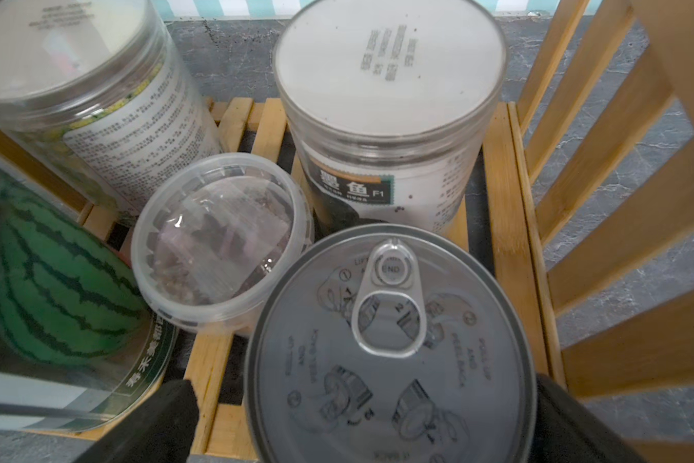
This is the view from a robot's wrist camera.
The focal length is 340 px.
Query: how much do i slide the jaws over and up or down so they're lined up on the black-label jar @ (390, 50)
Round it. Reply in plain English.
Result: The gripper is lined up with the black-label jar @ (390, 50) once it moves 1 cm to the right and 8 cm up.
Query: Closer to the jaws, the taller yellow-green-label jar @ (52, 40) or is it the grey-topped can @ (390, 365)? Reply in plain English.
Result: From the fingertips, the nearer of the taller yellow-green-label jar @ (52, 40) and the grey-topped can @ (390, 365) is the grey-topped can.
Query: Is the fingertip distance to the watermelon-label can @ (3, 275) shorter than 25 cm?
Result: yes
